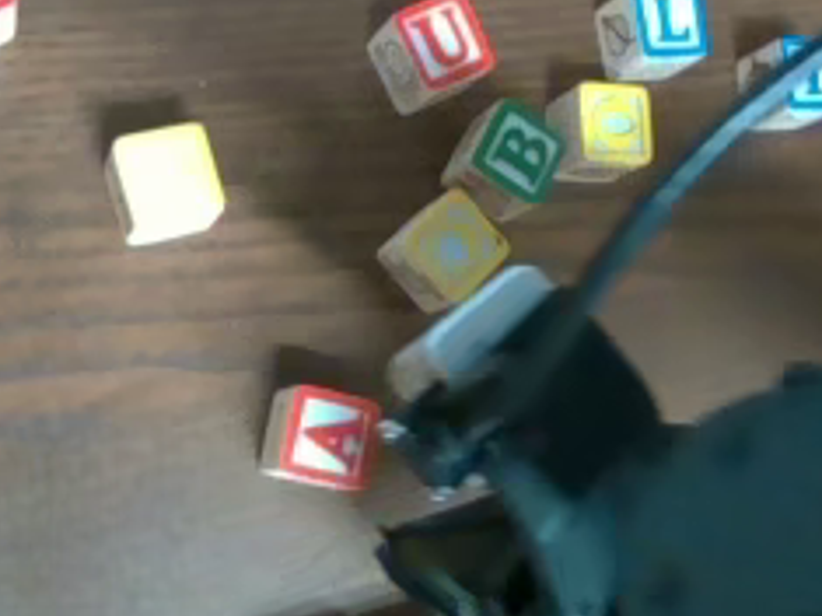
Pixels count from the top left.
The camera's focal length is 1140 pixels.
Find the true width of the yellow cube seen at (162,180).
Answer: 3.2 cm
